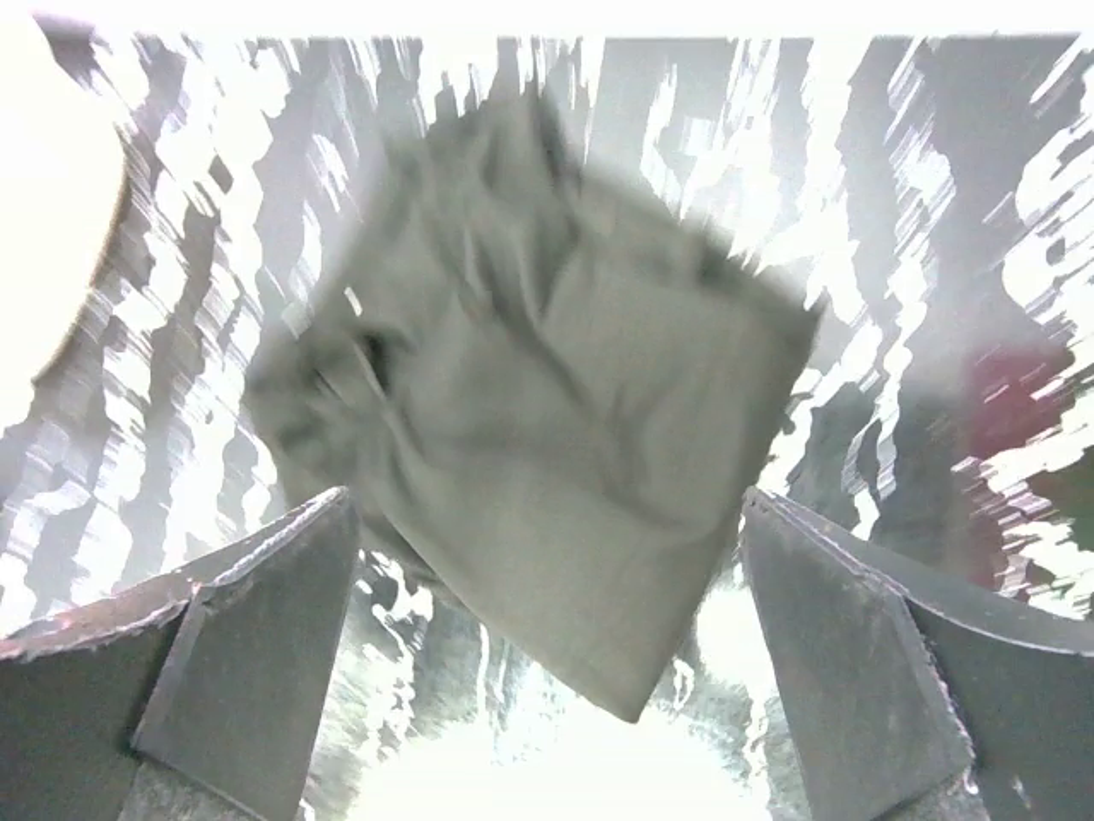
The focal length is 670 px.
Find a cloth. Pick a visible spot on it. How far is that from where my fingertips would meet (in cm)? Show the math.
Where the fingertips would meet: at (545, 505), depth ~ 14.9 cm
Cloth: at (541, 375), depth ~ 35.1 cm
Ahead = object depth - fingertip depth = 35.1 - 14.9 = 20.2 cm
Right of the fingertips ~ -0.5 cm
Down from the fingertips ~ -4.2 cm
Distance = sqrt(ahead**2 + right**2 + down**2) = sqrt(20.2**2 + (-0.5)**2 + (-4.2)**2) = 20.6 cm
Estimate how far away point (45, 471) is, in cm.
39.8
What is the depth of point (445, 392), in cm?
35.9
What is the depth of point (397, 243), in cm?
37.5
